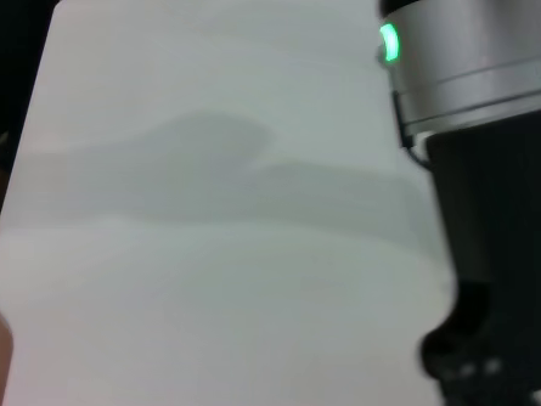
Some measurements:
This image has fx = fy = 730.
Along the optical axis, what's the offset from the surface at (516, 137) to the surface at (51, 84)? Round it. 0.34 m
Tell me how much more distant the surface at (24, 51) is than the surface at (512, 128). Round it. 1.10 m
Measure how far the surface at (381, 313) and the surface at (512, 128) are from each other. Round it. 0.17 m
